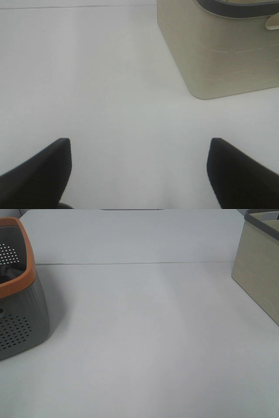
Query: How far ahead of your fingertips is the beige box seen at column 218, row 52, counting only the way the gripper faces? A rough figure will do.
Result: 238 mm
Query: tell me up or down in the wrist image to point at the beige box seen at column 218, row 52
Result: Up
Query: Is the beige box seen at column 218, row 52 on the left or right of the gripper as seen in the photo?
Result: Right
